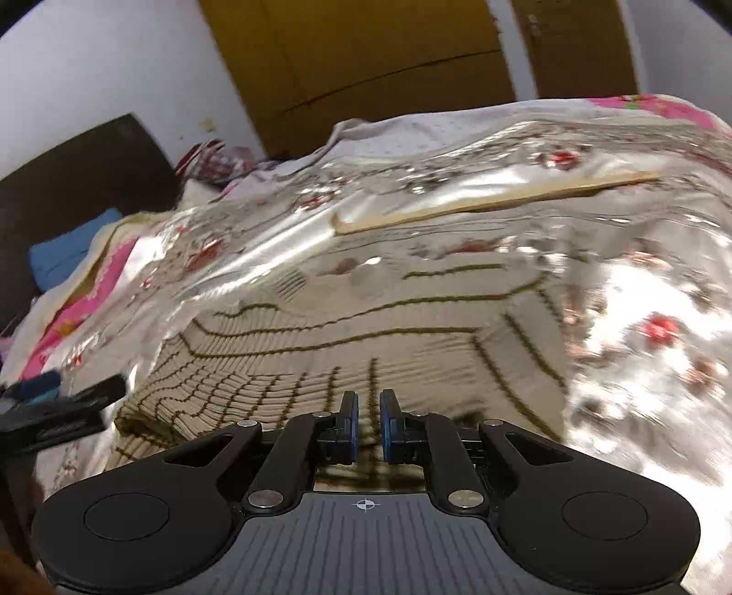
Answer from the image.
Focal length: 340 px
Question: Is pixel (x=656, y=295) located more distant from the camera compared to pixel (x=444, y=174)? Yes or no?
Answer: No.

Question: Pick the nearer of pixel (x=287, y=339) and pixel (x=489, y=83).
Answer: pixel (x=287, y=339)

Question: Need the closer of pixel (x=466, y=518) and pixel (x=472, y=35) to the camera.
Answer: pixel (x=466, y=518)

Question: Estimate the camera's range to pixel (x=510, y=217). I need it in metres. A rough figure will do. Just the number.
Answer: 0.34

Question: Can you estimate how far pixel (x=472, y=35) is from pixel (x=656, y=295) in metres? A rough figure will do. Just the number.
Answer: 2.01

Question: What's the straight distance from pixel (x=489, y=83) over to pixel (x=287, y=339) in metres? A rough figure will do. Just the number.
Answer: 2.03

